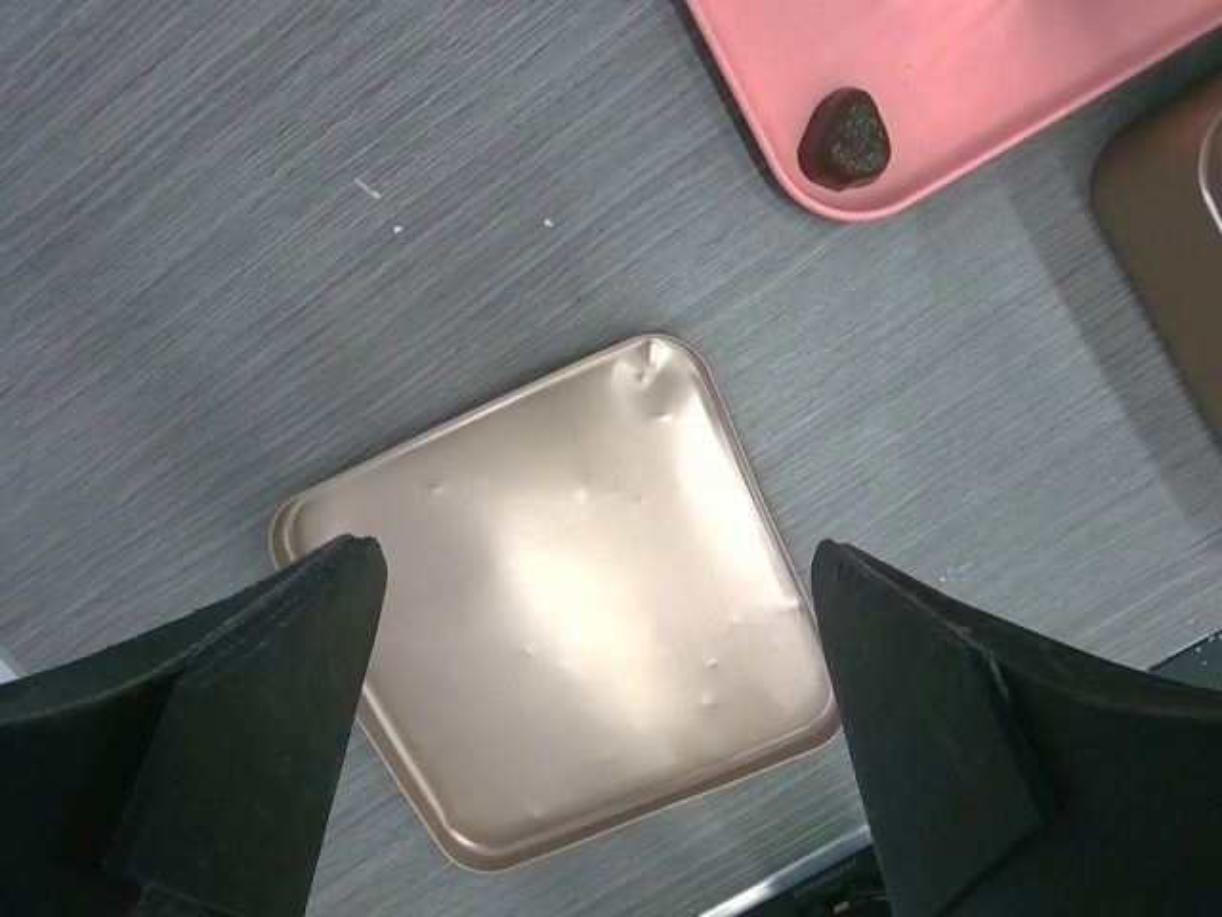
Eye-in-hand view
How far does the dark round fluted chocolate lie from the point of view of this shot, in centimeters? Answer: 25.2
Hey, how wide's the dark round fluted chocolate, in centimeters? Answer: 3.0
